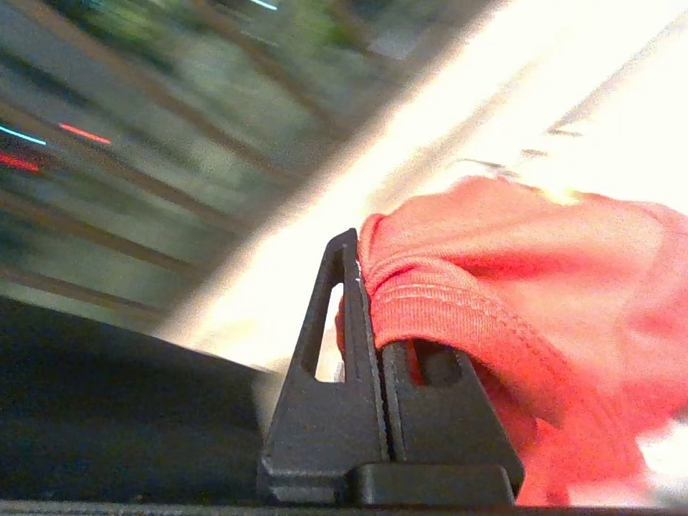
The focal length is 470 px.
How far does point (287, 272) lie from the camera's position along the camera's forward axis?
0.902 m

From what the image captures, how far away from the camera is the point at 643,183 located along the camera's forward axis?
0.501m

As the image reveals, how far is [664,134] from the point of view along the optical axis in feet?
1.599

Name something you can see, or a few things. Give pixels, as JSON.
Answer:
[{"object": "red shirt", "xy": [554, 286]}]

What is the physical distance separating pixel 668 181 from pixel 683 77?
105 millimetres

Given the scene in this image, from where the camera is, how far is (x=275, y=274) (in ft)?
2.995

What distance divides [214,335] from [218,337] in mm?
12

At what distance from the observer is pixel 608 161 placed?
0.522 m

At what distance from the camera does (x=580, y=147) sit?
1.777ft

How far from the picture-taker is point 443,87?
0.776 meters

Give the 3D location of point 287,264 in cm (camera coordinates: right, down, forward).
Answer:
(-11.3, 1.1, 90.7)

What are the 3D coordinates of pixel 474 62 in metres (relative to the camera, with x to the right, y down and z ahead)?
(0.205, -0.313, 0.754)

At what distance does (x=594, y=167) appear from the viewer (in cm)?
53.0
